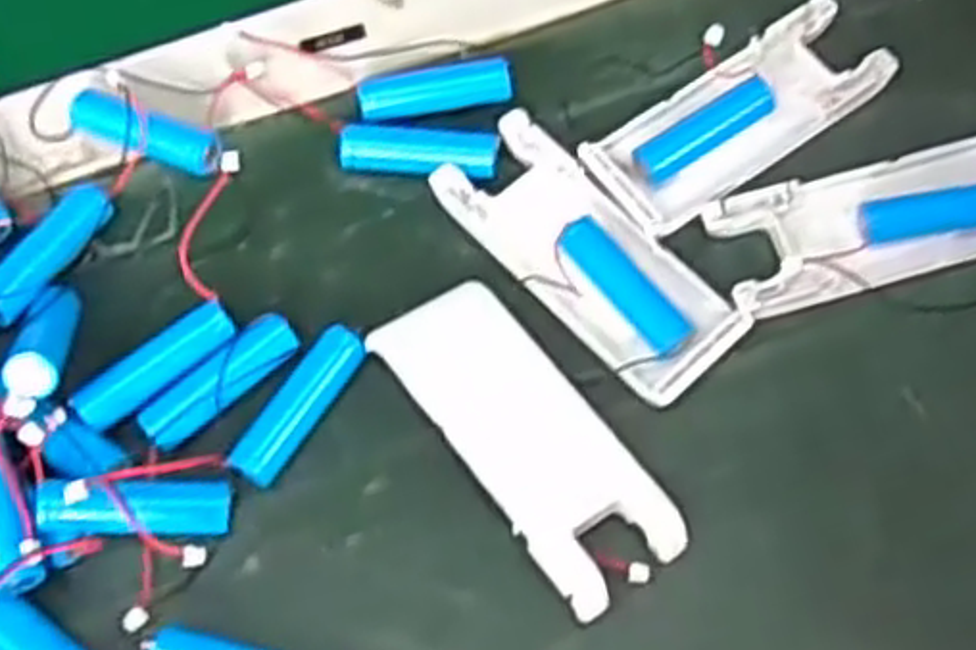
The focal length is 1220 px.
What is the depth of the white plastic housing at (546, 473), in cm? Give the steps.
Opposite edges: (387, 322), (609, 607)
Real span: about 10.4 cm
Span in the image = sqrt((609 - 387)^2 + (607 - 322)^2) = 361 px
Distance = focal length * real span / span in the image = 1220 * 10.4 / 361 = 35.1 cm
